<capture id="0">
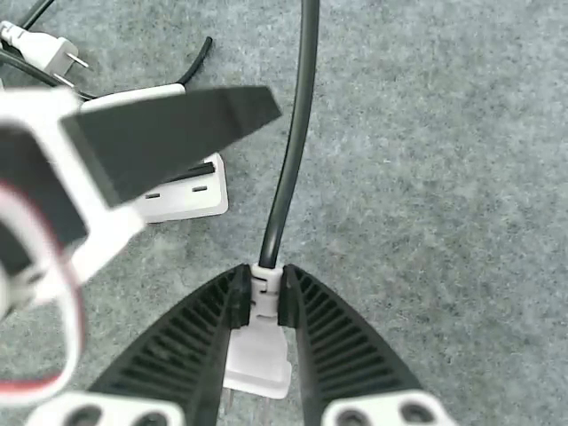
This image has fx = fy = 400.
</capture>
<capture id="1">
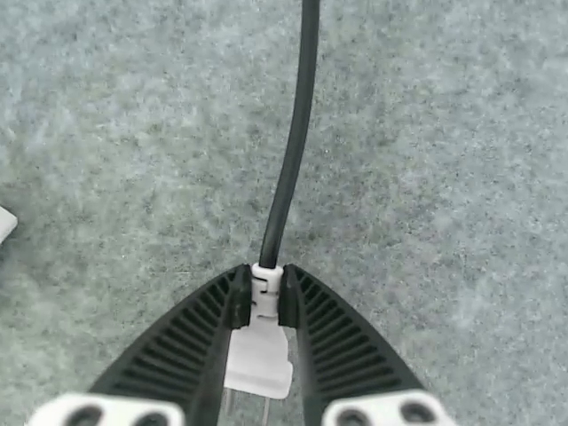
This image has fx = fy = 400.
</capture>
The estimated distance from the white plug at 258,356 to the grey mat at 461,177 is 13 cm.
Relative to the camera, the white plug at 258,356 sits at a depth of 13 cm.
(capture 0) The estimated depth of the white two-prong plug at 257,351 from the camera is 14 cm.
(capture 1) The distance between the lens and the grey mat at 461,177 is 19 cm.
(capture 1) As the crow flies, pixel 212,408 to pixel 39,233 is 13 cm.
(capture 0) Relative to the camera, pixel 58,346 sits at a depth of 19 cm.
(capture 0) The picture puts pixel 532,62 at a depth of 21 cm.
